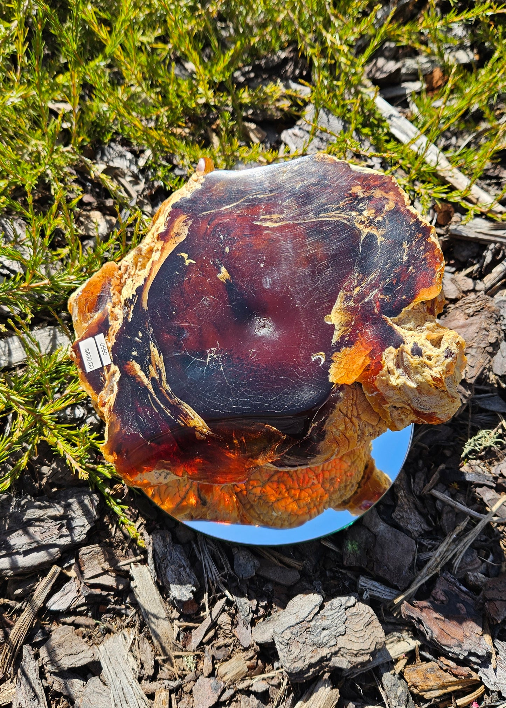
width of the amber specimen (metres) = 0.222
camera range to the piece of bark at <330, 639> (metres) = 0.374
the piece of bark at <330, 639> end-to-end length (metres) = 0.067
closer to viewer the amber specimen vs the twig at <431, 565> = amber specimen
